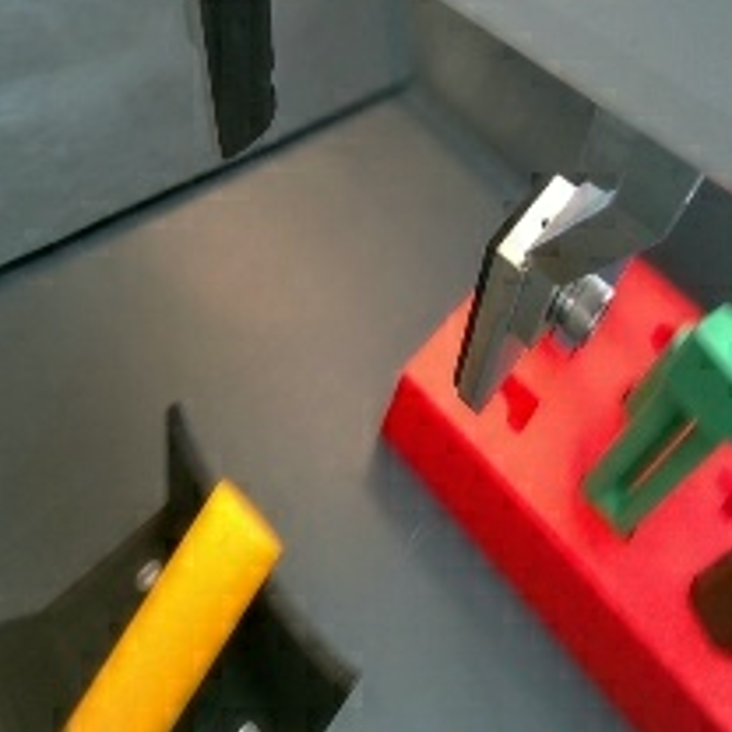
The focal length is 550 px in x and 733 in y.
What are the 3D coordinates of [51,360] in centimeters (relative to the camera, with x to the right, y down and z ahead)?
(-19.2, -0.2, 31.9)

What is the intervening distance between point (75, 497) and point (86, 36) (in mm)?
244

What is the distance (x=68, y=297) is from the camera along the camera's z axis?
344mm

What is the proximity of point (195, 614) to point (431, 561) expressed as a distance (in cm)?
15.7

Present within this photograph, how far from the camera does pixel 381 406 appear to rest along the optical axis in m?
0.376

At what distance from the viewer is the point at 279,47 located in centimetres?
47.8

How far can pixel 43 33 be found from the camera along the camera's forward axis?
1.138ft

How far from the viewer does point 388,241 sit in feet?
1.513

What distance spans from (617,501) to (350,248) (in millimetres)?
236

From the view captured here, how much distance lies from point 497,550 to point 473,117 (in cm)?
36.0

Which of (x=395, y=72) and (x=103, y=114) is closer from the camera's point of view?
(x=103, y=114)

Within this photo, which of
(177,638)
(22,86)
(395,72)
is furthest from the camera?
(395,72)

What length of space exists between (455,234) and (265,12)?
36.2cm

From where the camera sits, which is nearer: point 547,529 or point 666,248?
point 547,529

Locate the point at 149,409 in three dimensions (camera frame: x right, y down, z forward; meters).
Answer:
(-0.131, 0.020, 0.323)

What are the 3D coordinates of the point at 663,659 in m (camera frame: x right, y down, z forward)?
(0.147, 0.110, 0.287)

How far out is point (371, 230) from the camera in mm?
462

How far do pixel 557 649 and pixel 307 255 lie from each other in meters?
0.263

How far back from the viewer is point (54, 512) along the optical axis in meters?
0.279

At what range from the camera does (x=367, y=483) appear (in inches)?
13.53

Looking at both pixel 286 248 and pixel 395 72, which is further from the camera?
pixel 395 72

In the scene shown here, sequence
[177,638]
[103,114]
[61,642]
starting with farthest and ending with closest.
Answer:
1. [103,114]
2. [61,642]
3. [177,638]

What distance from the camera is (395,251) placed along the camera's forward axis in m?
0.457
